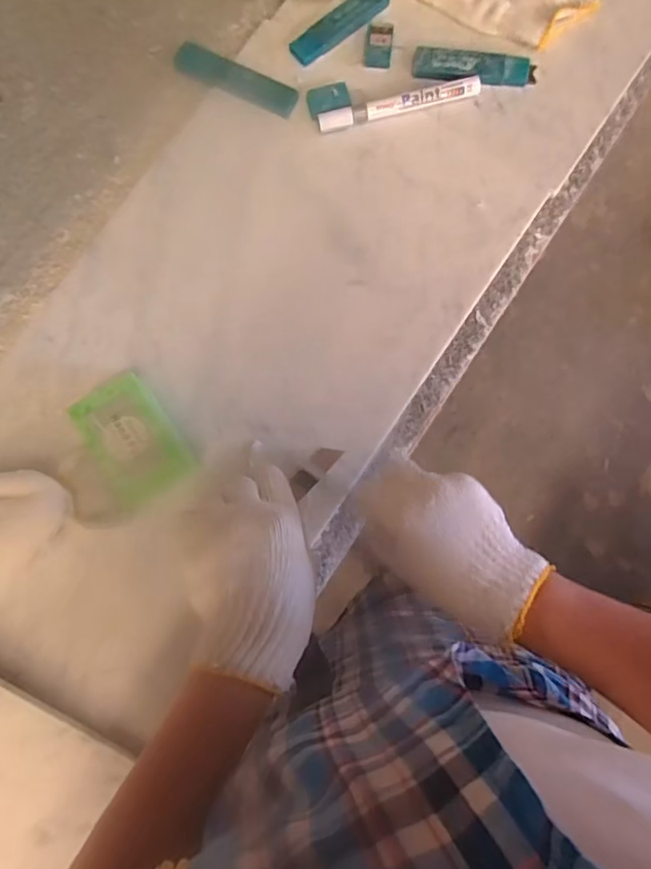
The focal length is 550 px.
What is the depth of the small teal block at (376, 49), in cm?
48.7
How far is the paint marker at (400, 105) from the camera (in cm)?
47.6
